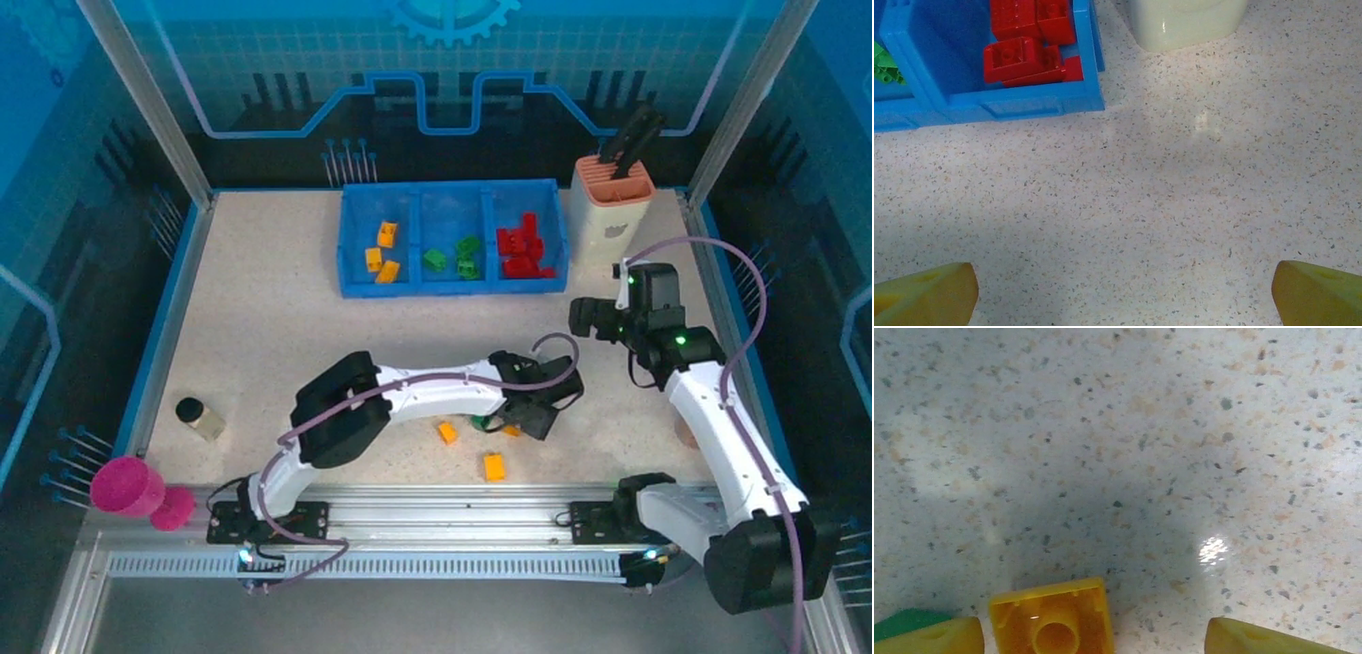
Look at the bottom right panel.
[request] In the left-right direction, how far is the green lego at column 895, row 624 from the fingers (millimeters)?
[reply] Around 61 millimeters to the left.
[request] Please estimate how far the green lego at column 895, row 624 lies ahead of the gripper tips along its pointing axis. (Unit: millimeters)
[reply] The green lego at column 895, row 624: 6 millimeters.
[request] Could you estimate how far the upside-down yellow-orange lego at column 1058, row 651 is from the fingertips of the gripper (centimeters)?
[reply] The gap is 1.1 centimeters.
